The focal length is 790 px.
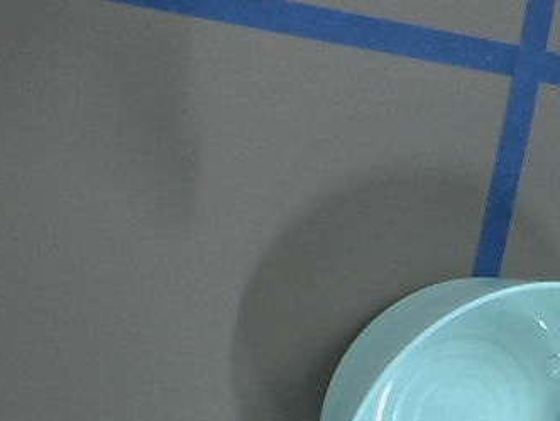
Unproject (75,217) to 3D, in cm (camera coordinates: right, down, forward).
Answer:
(-6.0, 0.2, 22.9)

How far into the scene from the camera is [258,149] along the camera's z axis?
23.9cm

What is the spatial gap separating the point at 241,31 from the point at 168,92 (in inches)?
1.11

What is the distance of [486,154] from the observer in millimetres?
258

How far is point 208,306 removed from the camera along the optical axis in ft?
0.802

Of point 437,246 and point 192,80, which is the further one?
point 437,246

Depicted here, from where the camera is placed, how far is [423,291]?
0.823 feet

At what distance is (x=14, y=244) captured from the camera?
22.6cm

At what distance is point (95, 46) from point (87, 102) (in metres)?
0.016

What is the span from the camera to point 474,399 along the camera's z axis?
0.887 feet

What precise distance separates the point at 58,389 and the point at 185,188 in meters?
0.072

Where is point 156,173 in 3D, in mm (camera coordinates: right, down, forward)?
(-37, -11, 232)

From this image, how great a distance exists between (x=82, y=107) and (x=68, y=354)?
7.5cm

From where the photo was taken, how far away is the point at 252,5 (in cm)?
23.0

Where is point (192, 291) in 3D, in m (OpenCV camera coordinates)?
(-0.027, 0.025, 0.242)

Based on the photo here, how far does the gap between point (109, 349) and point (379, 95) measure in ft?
0.374

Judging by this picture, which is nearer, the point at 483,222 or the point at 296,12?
the point at 296,12

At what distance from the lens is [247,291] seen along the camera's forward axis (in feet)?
0.809

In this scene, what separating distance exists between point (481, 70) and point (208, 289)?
0.111 meters

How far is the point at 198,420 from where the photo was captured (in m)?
0.251

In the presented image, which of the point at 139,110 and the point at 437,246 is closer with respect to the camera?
the point at 139,110
